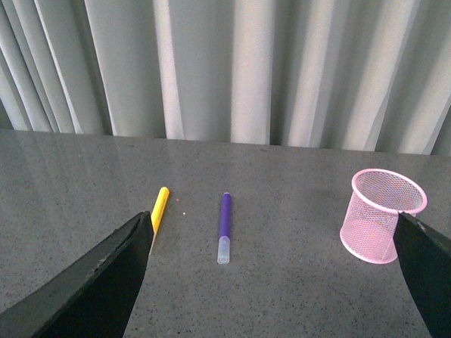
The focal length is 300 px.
> Measure how far the purple pen at 224,230 is from the gripper's fingertips. No need to be exact.
about 338 mm
